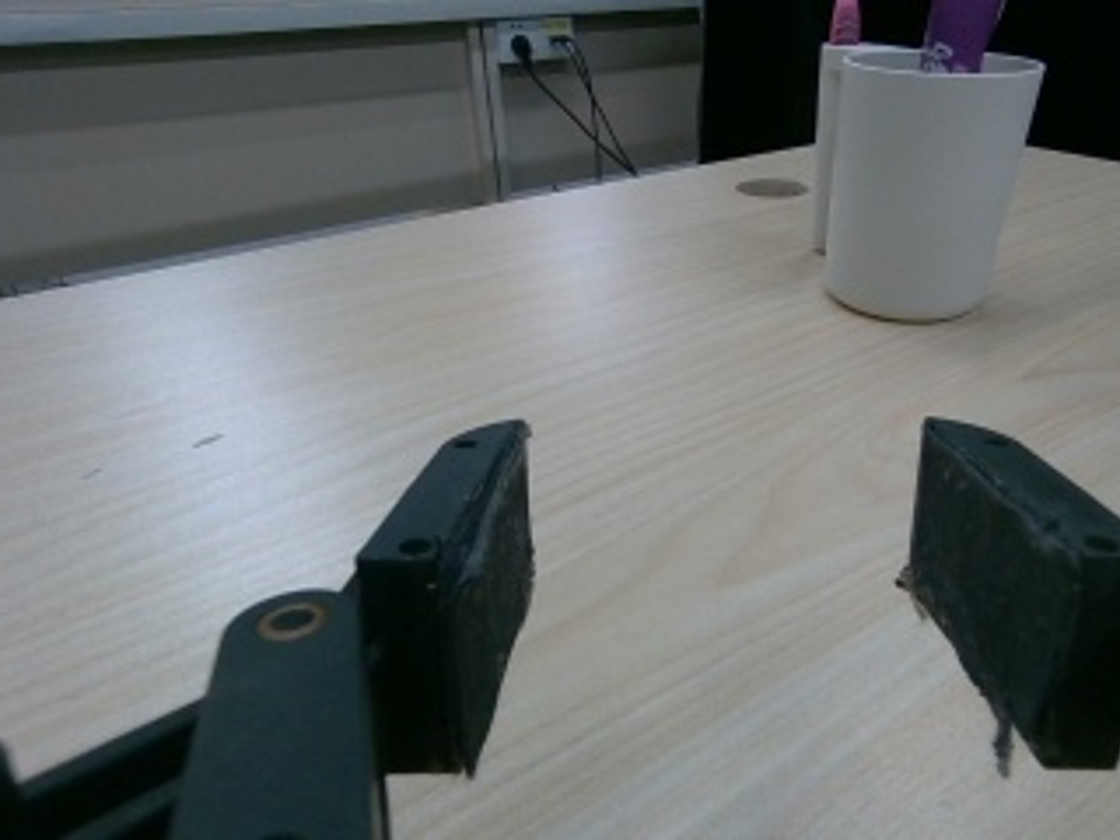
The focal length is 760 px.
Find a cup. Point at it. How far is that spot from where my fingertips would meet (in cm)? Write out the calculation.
Where the fingertips would meet: pixel (730, 470), depth ~ 11.4 cm
Cup: pixel (929, 127), depth ~ 27.3 cm
Forward = object depth - fingertip depth = 27.3 - 11.4 = 15.9 cm
Right of the fingertips ~ 8.5 cm
Down from the fingertips ~ -11.3 cm
Straight-line distance = sqrt(forward**2 + right**2 + down**2) = sqrt(15.9**2 + 8.5**2 + (-11.3)**2) = 21.3 cm
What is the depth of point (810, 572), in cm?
19.0
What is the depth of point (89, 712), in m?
0.156
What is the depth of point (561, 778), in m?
0.143
